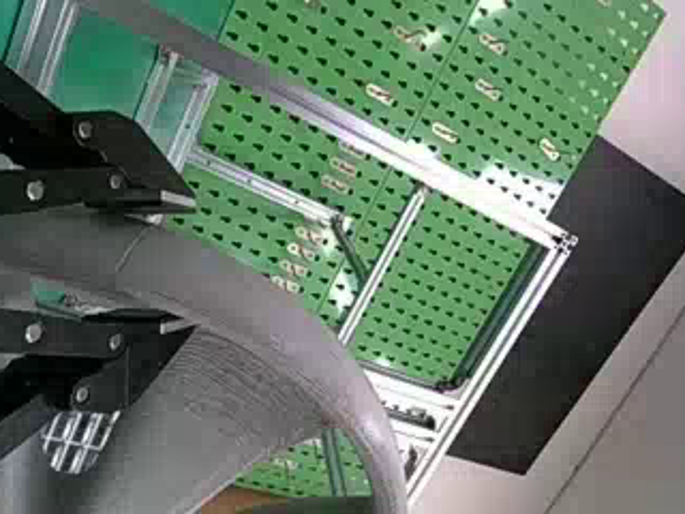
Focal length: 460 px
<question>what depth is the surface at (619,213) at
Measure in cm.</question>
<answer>~144.7 cm</answer>
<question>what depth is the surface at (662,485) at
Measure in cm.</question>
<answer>~158.7 cm</answer>
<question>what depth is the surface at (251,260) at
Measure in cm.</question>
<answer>~123.4 cm</answer>
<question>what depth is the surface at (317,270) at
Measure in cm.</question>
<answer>~127.3 cm</answer>
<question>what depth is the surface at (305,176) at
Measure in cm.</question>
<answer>~118.8 cm</answer>
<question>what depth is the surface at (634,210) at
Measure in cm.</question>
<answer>~145.4 cm</answer>
